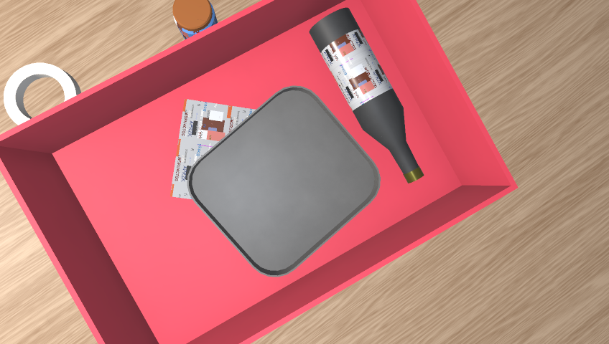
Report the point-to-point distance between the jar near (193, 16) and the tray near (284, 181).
29.4 cm.
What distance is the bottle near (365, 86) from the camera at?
73.9 cm.
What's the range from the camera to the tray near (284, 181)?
77.8 cm.
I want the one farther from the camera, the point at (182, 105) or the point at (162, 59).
The point at (182, 105).
